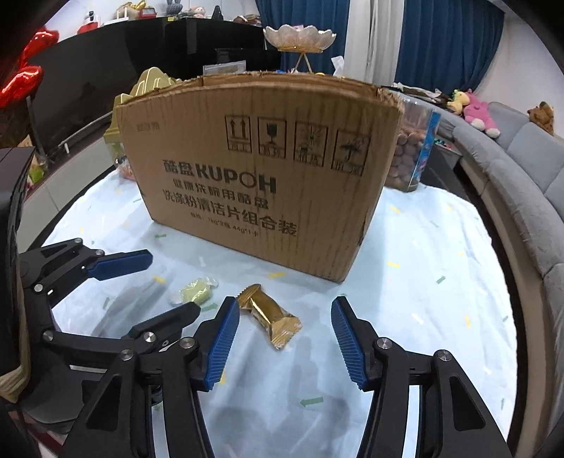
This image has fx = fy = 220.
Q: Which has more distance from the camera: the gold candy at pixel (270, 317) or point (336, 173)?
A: the gold candy at pixel (270, 317)
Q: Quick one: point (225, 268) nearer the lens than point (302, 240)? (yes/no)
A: no
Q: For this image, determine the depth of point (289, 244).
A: approx. 17.1cm
